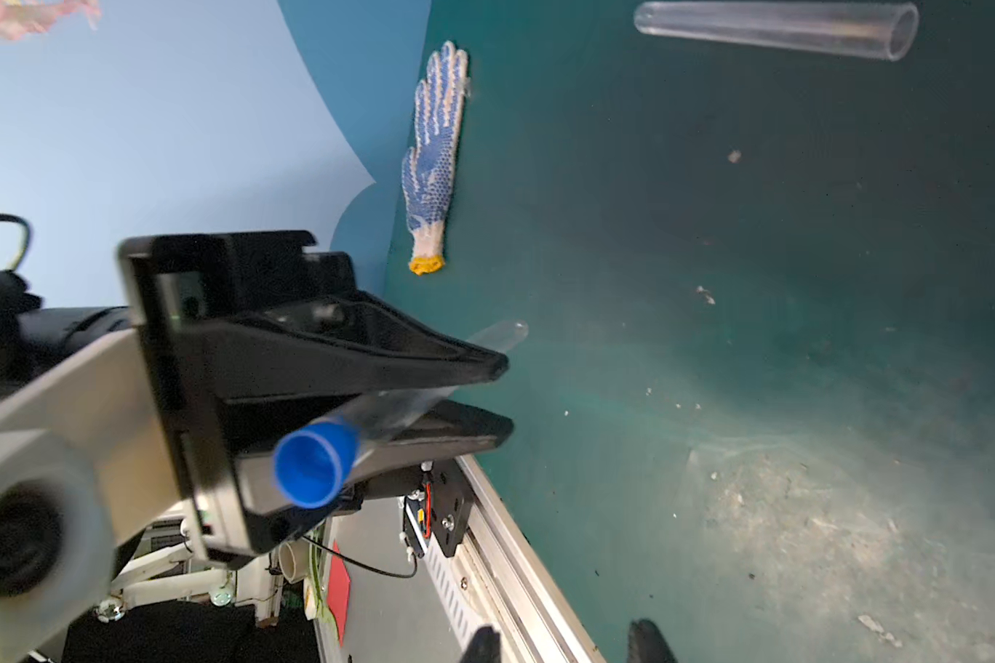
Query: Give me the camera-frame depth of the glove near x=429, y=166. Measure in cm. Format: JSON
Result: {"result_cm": 52.7}
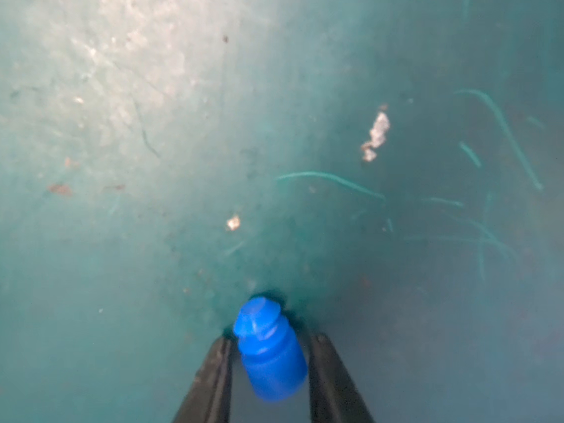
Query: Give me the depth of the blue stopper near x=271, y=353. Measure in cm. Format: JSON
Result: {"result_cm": 8.4}
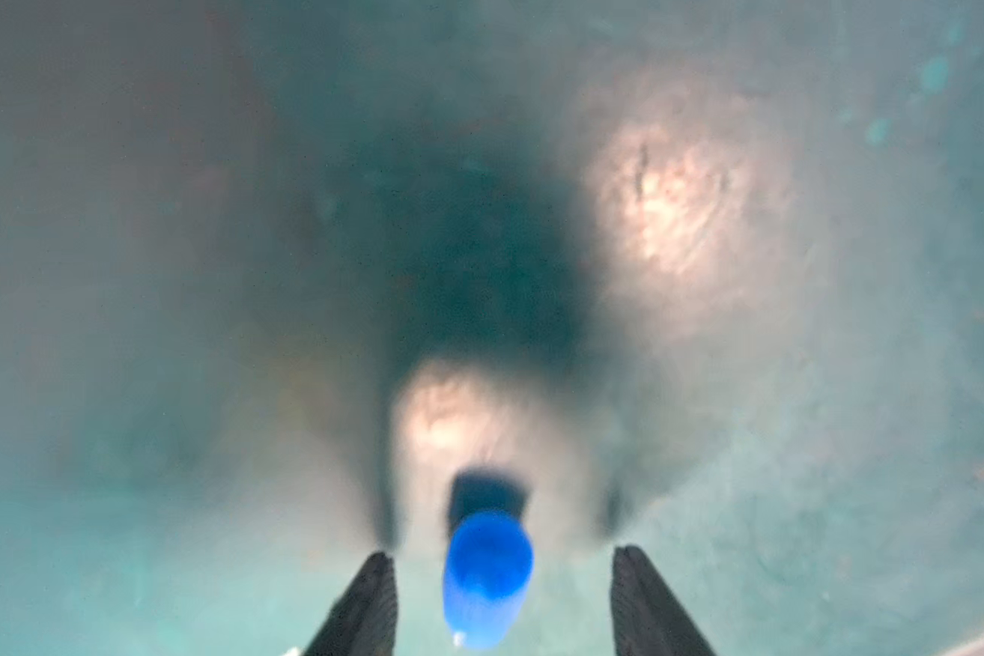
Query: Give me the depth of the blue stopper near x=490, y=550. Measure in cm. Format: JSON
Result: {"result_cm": 9.2}
